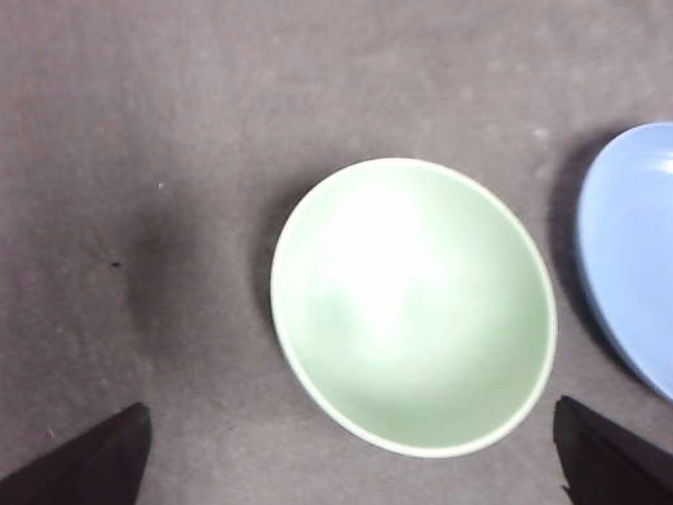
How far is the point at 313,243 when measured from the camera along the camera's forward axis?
0.915ft

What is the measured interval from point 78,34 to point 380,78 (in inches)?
6.69

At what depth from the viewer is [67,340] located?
265 millimetres

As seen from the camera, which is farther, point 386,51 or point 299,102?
point 386,51

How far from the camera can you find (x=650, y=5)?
1.543 ft

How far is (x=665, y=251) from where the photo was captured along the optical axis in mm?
375

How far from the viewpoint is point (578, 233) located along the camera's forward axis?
0.337m

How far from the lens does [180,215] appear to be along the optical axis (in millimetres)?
300

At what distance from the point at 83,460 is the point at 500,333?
0.763ft

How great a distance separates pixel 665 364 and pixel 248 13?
32.3 cm

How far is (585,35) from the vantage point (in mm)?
435

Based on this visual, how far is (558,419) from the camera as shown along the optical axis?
11.6 centimetres

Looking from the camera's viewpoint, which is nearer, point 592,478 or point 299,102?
point 592,478

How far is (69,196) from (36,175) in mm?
18

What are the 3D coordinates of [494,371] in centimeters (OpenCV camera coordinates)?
(7.7, 5.8, 28.2)

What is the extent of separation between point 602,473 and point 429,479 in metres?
0.206

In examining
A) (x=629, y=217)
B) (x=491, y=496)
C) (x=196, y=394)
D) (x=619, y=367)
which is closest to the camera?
(x=196, y=394)

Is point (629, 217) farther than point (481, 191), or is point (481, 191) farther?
point (629, 217)

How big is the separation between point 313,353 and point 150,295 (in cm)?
8.3

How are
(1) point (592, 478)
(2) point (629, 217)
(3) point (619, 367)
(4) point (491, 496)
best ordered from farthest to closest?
(2) point (629, 217)
(3) point (619, 367)
(4) point (491, 496)
(1) point (592, 478)

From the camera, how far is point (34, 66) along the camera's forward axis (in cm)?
30.8

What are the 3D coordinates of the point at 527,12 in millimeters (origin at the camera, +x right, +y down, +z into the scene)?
(137, -173, 426)

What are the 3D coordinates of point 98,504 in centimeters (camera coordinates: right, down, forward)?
(-4.1, 4.4, 10.2)
